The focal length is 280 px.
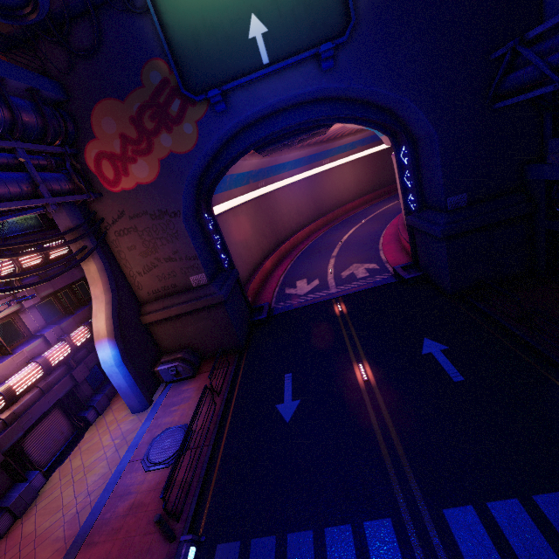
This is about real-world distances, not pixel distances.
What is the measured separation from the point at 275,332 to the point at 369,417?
8.85 meters

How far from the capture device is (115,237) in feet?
50.7

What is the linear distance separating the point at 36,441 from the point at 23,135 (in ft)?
43.6

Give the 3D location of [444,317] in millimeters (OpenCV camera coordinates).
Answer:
(8367, 1931, 14203)

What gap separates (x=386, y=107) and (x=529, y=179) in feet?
25.3

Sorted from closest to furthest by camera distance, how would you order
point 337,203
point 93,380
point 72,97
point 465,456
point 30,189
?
point 465,456, point 30,189, point 72,97, point 93,380, point 337,203

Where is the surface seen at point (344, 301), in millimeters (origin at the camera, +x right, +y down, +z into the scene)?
(4438, 1519, 19062)

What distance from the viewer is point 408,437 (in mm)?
9195

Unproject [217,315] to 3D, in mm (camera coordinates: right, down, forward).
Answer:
(-3625, 2134, 16453)

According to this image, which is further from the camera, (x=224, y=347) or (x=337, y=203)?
(x=337, y=203)

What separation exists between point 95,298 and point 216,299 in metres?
6.04

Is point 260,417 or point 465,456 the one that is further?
point 260,417

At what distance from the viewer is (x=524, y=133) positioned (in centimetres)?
1295

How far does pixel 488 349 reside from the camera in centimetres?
1143

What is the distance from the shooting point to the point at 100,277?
14320 mm

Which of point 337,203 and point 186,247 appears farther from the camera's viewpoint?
point 337,203

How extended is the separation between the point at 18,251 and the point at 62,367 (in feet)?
20.5

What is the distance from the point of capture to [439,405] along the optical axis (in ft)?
32.3

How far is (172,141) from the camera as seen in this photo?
13625 mm

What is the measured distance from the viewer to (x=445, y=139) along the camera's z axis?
1316 cm

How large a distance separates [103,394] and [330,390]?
13.1 m

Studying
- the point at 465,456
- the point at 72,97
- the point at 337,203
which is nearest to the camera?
the point at 465,456

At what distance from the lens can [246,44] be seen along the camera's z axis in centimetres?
1164
